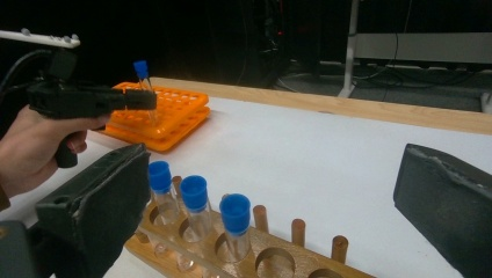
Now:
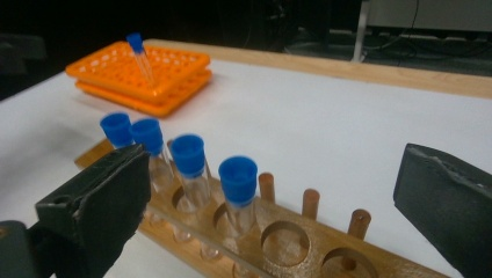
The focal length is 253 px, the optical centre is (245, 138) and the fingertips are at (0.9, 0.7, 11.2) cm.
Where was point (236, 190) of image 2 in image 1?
[233, 222]
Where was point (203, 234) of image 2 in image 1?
[206, 260]
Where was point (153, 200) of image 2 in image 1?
[161, 231]
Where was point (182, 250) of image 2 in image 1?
out of view
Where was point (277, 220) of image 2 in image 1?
[269, 247]
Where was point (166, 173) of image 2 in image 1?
[173, 207]
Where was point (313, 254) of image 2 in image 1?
[299, 275]
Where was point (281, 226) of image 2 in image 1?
[273, 252]
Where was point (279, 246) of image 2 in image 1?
[273, 271]
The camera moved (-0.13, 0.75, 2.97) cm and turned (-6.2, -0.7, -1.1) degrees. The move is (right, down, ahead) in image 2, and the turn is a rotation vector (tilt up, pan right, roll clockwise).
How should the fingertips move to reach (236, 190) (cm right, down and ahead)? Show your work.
Same point in image 1: (233, 222)
Lens distortion: small
Without the rotation = (233, 222) rotated by (6.2, 0.7, 1.1) degrees = (235, 192)
Parallax in y = 192 - 190 = 2 px, too small to triangulate
Depth by eye ≈ 10.3 cm
Right of the camera = (x - centre x) × depth / focal length = (236 - 245) × 10.3 / 253 = -0.4 cm
Down from the camera = (y - centre y) × depth / focal length = (190 - 138) × 10.3 / 253 = 2.1 cm
From the fingertips = (right, down, depth) - fingertips = (-0.4, 2.1, 10.3) - (0.9, 0.7, 11.2) = (-1.3, 1.4, -0.9) cm
Between the fingers? maybe
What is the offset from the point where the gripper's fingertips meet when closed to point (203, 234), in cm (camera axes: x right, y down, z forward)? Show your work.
Same point in image 1: (206, 260)
Lens distortion: small
Without the rotation = (206, 260) rotated by (6.2, 0.7, 1.1) degrees = (209, 227)
Parallax in y = 227 - 234 = -7 px, too small to triangulate
Depth by eye ≈ 13.0 cm
Right of the camera = (x - centre x) × depth / focal length = (203 - 245) × 13.0 / 253 = -2.2 cm
Down from the camera = (y - centre y) × depth / focal length = (234 - 138) × 13.0 / 253 = 4.9 cm
From the fingertips = (right, down, depth) - fingertips = (-2.2, 4.9, 13.0) - (0.9, 0.7, 11.2) = (-3.1, 4.2, 1.8) cm
Between the fingers? no
